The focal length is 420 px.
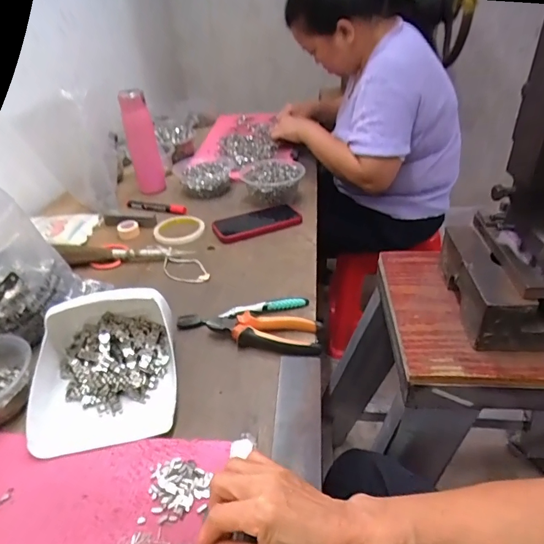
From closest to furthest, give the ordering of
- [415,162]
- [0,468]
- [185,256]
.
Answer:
[0,468], [185,256], [415,162]

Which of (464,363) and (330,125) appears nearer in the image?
(464,363)

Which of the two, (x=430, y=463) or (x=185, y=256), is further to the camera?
(x=185, y=256)

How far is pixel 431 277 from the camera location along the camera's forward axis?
28.23 inches

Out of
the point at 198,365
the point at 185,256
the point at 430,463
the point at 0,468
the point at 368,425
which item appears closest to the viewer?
the point at 0,468

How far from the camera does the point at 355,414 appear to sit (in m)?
1.053

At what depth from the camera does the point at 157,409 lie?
1.516ft

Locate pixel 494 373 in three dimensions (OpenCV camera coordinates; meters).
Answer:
(0.284, 0.129, 0.537)

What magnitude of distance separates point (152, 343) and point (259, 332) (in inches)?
5.22

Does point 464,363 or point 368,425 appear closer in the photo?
point 464,363

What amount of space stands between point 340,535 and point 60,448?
0.294 metres

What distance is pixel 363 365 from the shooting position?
0.896 m

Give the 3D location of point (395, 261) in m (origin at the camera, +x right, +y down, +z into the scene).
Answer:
(0.222, -0.019, 0.757)

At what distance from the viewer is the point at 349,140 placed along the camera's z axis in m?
1.050

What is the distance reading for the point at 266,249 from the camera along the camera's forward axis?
2.452ft

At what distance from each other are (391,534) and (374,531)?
0.013 metres

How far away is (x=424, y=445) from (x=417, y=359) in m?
0.147

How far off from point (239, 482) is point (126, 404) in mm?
193

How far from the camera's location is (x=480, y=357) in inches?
21.91

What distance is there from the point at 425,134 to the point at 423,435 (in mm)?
705

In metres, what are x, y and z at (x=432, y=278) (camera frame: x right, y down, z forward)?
(0.273, 0.011, 0.717)

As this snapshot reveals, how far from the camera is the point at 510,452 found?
3.687 ft

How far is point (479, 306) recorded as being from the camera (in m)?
0.558
